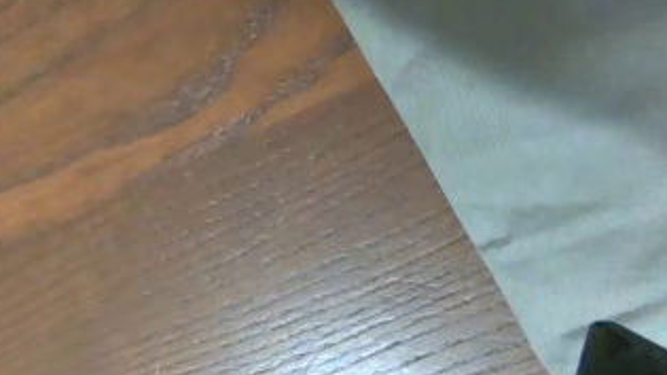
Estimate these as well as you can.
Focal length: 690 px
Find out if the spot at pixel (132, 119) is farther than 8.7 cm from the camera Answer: yes
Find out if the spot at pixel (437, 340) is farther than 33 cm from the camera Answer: no
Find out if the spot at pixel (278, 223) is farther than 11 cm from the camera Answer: yes
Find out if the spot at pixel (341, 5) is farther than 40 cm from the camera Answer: no
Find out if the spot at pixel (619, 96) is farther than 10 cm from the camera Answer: yes
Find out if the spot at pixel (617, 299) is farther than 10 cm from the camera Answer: yes
